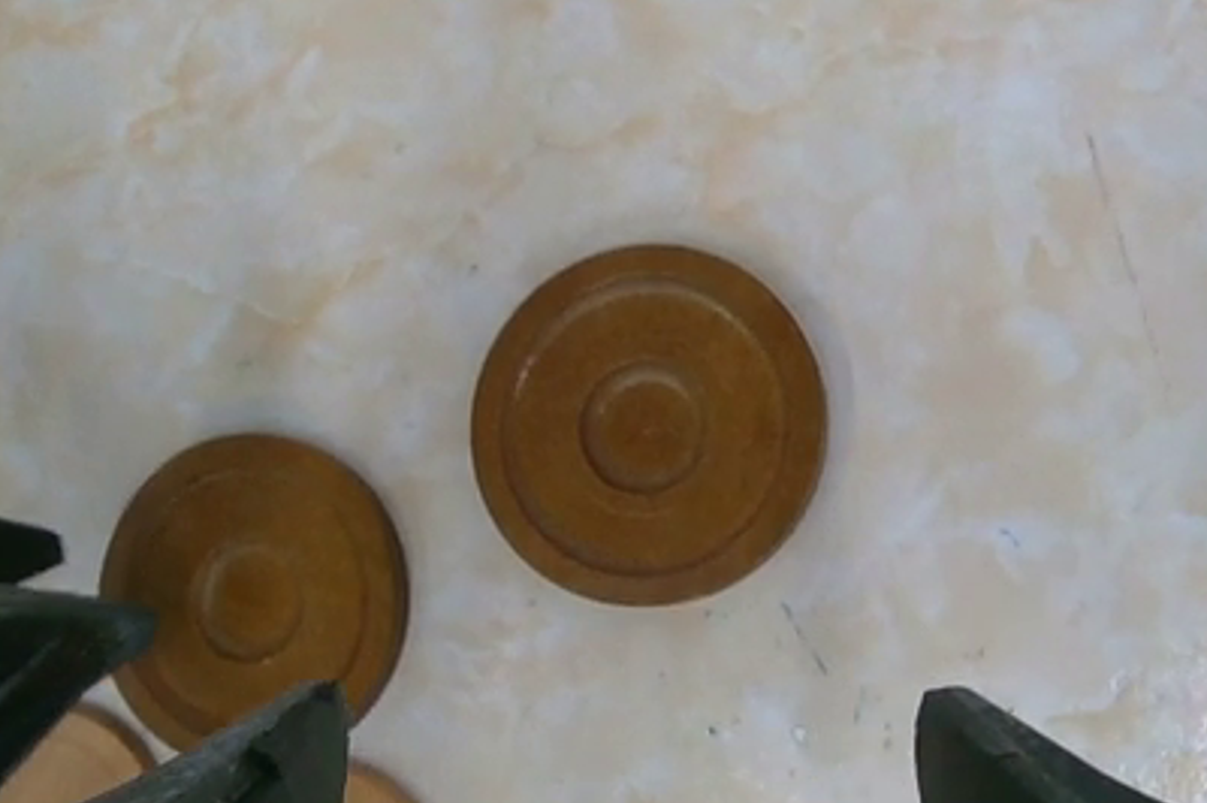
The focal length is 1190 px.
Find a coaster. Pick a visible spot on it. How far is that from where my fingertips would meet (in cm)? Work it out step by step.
Where the fingertips would meet: pixel (630, 705), depth ~ 14.9 cm
Coaster: pixel (650, 406), depth ~ 35.8 cm
Forward = object depth - fingertip depth = 35.8 - 14.9 = 20.9 cm
Right of the fingertips ~ 0.1 cm
Down from the fingertips ~ -6.2 cm
Straight-line distance = sqrt(forward**2 + right**2 + down**2) = sqrt(20.9**2 + 0.1**2 + (-6.2)**2) = 21.8 cm
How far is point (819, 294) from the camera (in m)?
0.355
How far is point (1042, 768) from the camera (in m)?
0.111
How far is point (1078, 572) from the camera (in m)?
0.332
